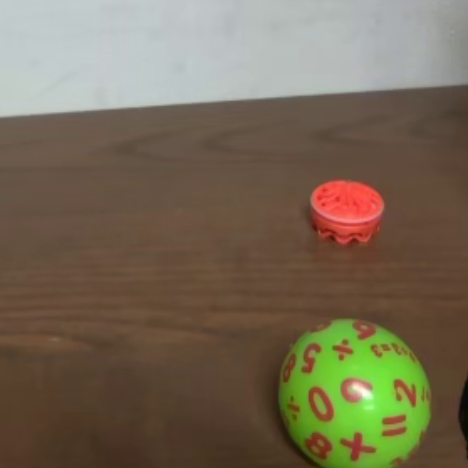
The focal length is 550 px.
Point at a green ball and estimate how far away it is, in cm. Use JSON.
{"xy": [353, 374], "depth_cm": 21.7}
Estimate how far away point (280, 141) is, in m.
0.522
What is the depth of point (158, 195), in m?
0.453
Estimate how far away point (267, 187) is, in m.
0.457
